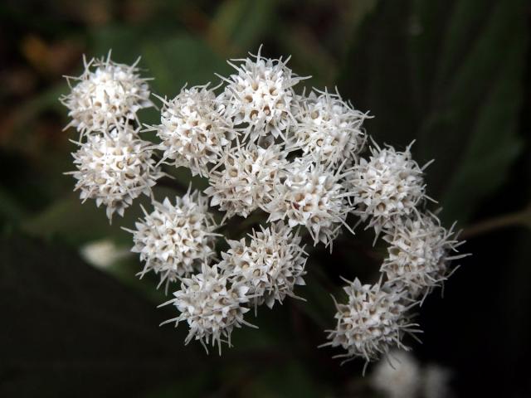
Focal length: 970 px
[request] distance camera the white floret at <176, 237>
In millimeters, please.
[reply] around 77 mm
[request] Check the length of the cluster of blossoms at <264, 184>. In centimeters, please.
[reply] around 3.4 cm
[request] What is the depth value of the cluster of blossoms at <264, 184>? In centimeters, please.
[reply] around 7.6 cm
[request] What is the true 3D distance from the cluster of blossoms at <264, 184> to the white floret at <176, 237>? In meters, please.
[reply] around 0.008 m
